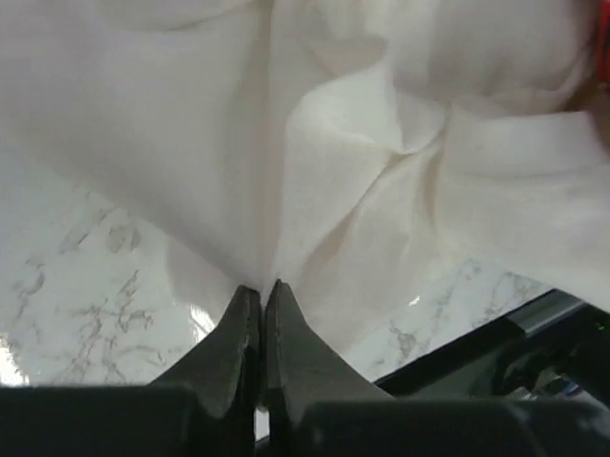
What's the camera depth reading for the point at (x=63, y=347) in mm? Tell me briefly.
Answer:
Somewhere near 198 mm.
Given 300 mm, is the point at (x=44, y=206) nearer the camera than that?
Answer:
Yes
Guess how far the point at (x=330, y=204) is from the lens. Answer in mm. Tell me briefly.
Answer:
Depth: 209 mm.
What is the direct line distance between the point at (x=526, y=75) and the point at (x=36, y=114) in mm? Tell me briefly.
Answer:
About 199 mm.
Order the point at (x=36, y=114) and the point at (x=526, y=75) by distance to the camera: which is closest? Tell me briefly.
Answer:
It looks like the point at (x=36, y=114) is nearer.
Do you think the point at (x=272, y=54) or the point at (x=430, y=121) is closer to the camera? Tell me briefly.
Answer:
The point at (x=272, y=54) is in front.
